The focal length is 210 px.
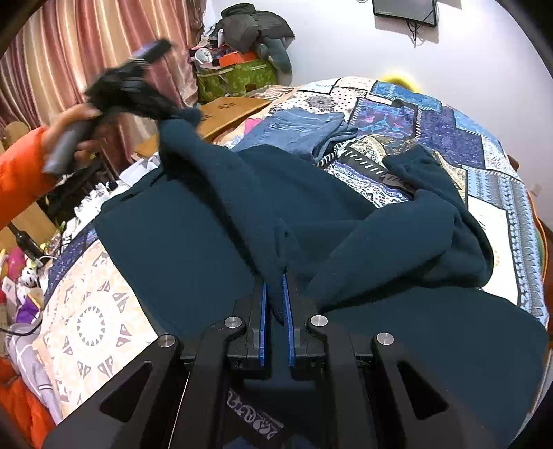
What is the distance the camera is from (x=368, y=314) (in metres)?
0.12

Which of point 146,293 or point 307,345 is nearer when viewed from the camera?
point 307,345

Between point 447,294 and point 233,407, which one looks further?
point 447,294

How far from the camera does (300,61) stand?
1303 millimetres

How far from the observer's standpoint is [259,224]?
0.13 m

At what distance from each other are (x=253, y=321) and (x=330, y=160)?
29.3 cm

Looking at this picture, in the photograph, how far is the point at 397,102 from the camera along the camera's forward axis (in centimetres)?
49.5

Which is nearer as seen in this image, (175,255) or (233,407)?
(233,407)

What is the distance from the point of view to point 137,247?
148 millimetres

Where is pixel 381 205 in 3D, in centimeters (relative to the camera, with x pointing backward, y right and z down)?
(-25.4, 14.6, -3.2)

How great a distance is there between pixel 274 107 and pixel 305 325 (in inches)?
25.00

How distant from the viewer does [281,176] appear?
22.7 centimetres

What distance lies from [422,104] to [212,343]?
782mm

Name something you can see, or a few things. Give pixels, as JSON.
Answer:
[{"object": "patchwork-covered bed", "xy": [449, 137]}, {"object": "wall-mounted screen", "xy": [404, 10]}]

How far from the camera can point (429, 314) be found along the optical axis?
0.368 feet

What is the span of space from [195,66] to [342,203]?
1.96 metres

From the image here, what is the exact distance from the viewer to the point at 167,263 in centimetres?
13.9

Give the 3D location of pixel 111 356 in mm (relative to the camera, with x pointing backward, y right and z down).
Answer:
(-86, -99, 79)
